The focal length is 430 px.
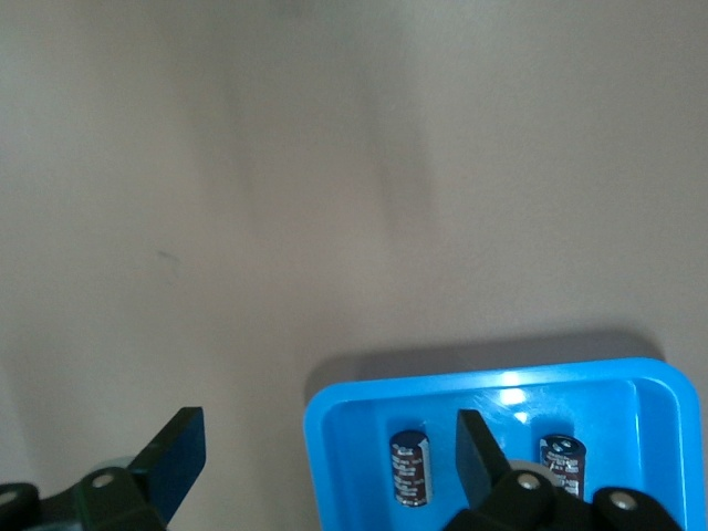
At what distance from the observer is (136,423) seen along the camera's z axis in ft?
1.23

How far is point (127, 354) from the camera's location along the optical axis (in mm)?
365

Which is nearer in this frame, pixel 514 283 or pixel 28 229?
pixel 514 283

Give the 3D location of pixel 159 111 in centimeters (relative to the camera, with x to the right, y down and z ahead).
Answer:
(-15.1, -12.2, 32.6)

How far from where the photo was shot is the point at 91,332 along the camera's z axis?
368 mm

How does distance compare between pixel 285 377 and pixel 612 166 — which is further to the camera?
pixel 285 377

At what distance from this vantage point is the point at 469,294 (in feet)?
1.02

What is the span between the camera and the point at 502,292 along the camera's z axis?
0.31m

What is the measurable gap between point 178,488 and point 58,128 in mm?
335

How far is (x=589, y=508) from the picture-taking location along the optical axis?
0.10 m

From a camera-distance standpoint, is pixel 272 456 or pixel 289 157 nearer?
pixel 289 157

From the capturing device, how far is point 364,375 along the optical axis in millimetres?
335

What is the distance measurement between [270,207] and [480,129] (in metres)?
0.16

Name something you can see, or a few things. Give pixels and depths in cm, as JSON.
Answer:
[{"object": "capacitors", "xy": [409, 468], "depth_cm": 30.6}]

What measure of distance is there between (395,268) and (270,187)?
0.366 feet

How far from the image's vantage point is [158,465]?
11.6 centimetres

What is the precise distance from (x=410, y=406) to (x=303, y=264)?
0.14m

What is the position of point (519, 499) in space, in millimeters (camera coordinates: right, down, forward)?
(37, 53, 98)
